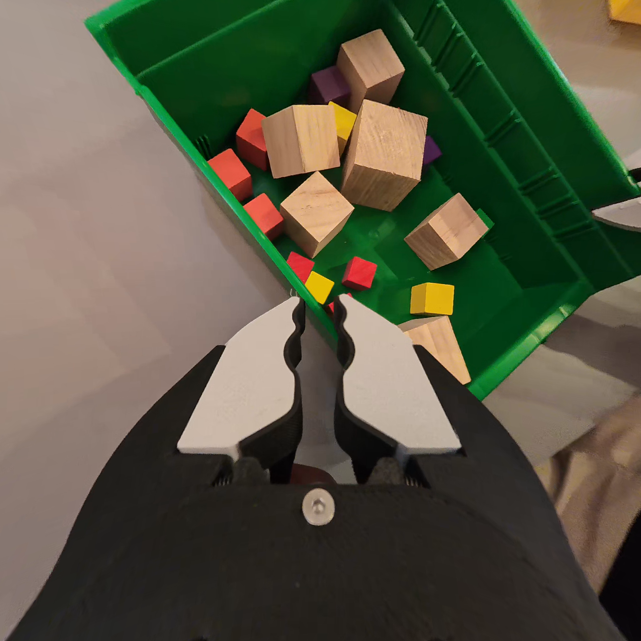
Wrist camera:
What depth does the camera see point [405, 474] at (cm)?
Looks like 6.2 cm.
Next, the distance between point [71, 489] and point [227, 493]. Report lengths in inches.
roughly 9.3 in
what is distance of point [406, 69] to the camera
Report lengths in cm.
21.5 cm.
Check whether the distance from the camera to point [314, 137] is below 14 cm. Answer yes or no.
no
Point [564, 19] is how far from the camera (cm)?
I'd estimate 29.7 cm.
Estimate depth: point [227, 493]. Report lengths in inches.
2.0 in, roughly.
